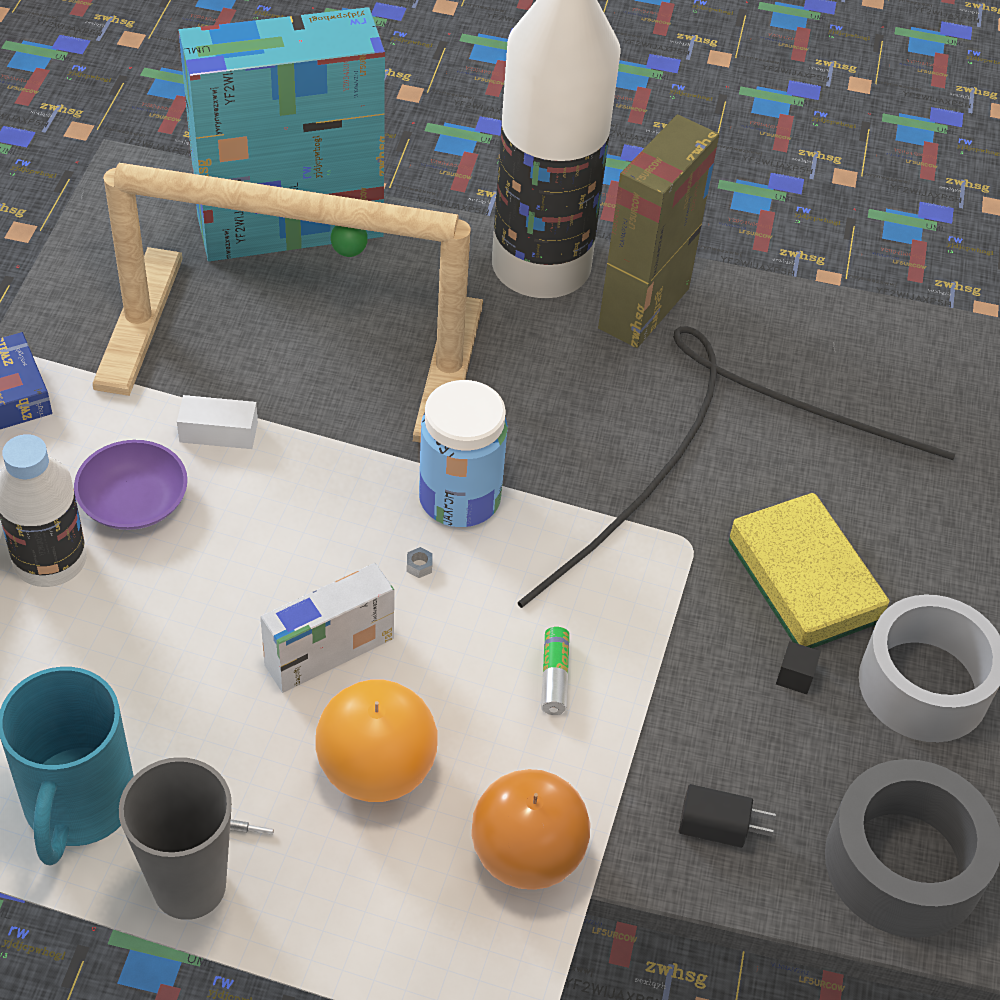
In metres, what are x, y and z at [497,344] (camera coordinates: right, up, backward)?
(-0.002, 0.131, -1.518)

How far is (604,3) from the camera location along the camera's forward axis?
2791 mm

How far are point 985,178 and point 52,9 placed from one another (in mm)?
1401

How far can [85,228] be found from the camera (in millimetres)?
1575

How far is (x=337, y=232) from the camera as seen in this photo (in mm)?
1377

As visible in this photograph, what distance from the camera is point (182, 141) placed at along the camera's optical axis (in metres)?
2.540

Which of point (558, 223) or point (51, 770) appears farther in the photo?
point (558, 223)

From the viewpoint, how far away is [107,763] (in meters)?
1.156

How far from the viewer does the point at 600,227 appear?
2480 millimetres

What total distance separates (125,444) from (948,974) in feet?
2.357

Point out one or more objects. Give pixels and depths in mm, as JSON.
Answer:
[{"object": "box", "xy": [656, 229], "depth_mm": 1416}, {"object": "cup", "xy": [179, 823], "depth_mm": 1179}]

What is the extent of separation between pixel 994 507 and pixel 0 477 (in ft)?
2.513

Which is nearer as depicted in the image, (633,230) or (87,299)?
(633,230)

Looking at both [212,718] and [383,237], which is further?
[383,237]

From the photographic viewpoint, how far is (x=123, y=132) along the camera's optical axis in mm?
2545

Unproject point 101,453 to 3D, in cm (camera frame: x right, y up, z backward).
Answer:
(-30.8, 3.6, -139.5)

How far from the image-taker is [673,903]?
47.68 inches

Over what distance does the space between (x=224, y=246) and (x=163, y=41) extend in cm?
124.4
